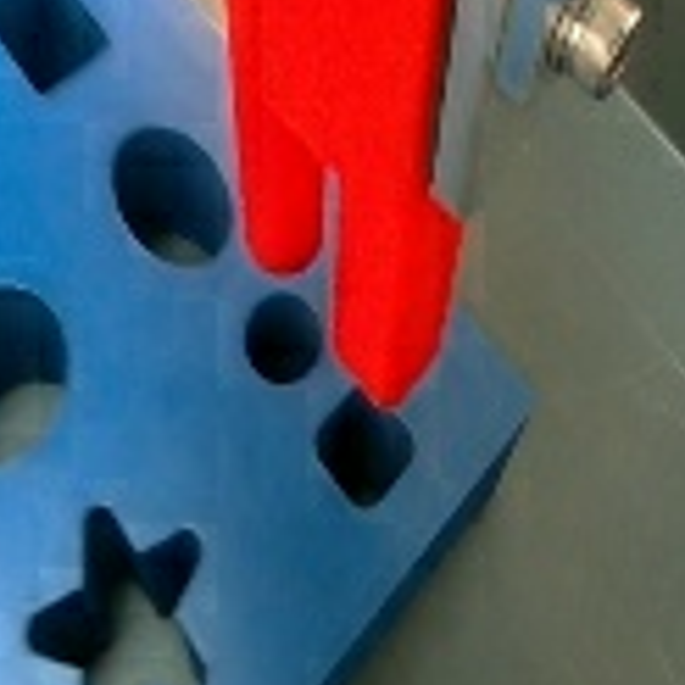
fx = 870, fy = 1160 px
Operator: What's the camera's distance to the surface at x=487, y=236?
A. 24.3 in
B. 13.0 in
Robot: B. 13.0 in
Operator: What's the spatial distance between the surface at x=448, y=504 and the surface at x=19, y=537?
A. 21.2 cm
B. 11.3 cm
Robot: B. 11.3 cm
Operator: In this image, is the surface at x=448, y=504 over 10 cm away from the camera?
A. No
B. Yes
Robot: B. Yes
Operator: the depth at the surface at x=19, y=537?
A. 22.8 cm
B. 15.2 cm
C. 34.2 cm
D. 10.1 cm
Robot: A. 22.8 cm
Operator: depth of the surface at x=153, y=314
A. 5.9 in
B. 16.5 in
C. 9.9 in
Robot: C. 9.9 in
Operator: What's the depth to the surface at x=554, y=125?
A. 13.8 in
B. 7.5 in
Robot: A. 13.8 in
